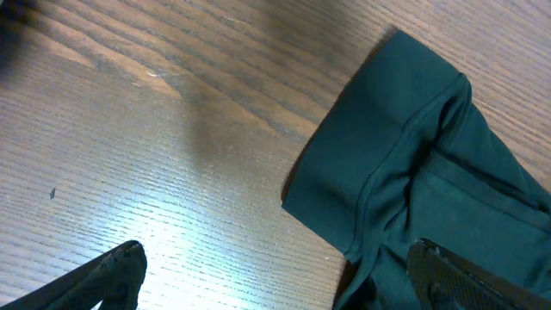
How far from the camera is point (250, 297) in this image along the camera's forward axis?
0.22 m

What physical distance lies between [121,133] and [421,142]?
0.24 metres

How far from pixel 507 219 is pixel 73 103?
0.37 metres

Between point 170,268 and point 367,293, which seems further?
point 367,293

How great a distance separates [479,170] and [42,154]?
1.148 feet

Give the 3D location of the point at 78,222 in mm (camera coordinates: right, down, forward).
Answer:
(-136, 46, 190)

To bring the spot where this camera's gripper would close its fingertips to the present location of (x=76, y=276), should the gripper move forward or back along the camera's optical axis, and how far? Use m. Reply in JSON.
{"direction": "back", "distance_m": 0.029}

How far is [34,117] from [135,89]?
0.214 feet

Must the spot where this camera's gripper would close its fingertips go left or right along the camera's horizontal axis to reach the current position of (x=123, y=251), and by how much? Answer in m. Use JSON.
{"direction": "left", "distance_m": 0.045}

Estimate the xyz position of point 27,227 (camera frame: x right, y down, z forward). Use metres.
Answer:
(-0.166, 0.048, 0.184)

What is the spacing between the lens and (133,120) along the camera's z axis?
195 millimetres

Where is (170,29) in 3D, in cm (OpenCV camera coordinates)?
(-7.7, -9.0, 19.8)

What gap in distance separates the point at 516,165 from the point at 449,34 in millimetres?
139

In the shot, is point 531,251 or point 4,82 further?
point 531,251

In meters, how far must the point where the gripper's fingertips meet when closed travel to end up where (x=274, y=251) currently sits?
0.13

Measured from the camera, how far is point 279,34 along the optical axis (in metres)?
0.21

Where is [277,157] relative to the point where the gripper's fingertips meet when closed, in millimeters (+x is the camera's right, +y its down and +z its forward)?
(1, -33, 123)

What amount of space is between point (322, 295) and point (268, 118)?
0.15 meters

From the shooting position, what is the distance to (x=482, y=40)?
255 mm

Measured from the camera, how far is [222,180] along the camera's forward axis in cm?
21.0

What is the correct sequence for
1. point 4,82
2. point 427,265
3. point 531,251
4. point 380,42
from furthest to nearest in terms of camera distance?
point 531,251
point 380,42
point 4,82
point 427,265

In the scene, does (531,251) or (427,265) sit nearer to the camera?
(427,265)

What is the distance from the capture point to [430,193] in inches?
9.68

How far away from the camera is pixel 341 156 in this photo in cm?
22.9

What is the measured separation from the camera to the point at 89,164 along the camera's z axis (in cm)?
19.0

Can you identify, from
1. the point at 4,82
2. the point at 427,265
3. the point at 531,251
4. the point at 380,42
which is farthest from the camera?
the point at 531,251

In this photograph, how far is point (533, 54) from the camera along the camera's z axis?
0.880 ft
